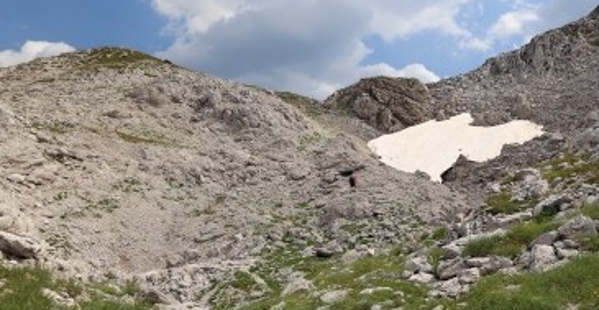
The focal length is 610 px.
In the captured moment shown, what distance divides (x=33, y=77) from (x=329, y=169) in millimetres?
42692

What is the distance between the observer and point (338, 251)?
96.2ft

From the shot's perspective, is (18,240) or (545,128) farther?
(545,128)

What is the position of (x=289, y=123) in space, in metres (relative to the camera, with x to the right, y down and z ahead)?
(-0.77, -3.14, 61.18)

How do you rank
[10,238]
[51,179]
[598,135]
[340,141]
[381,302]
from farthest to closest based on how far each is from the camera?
[340,141], [51,179], [598,135], [10,238], [381,302]

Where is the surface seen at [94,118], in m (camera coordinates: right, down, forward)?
(-16.69, -3.03, 52.57)

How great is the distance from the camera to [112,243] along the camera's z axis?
32.9 metres

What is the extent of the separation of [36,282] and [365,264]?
1178 centimetres

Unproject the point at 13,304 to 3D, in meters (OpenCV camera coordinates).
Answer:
(-7.02, 3.71, 16.22)

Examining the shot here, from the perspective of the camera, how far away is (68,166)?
40.3 metres

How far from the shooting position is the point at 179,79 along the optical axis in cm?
6452

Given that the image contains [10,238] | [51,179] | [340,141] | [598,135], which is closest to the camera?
[10,238]

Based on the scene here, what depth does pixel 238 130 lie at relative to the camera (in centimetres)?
5736

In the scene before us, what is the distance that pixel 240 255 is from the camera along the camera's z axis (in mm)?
31264

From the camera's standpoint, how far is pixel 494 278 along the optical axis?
1726cm

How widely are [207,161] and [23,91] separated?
914 inches

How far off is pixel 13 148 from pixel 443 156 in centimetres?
4136

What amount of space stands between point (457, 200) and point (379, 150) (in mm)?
33918

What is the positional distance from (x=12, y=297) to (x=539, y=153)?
1368 inches

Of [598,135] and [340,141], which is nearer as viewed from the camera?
[598,135]

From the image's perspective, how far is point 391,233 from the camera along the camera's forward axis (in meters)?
30.9

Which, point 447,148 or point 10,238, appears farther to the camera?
point 447,148

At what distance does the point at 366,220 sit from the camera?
112 feet
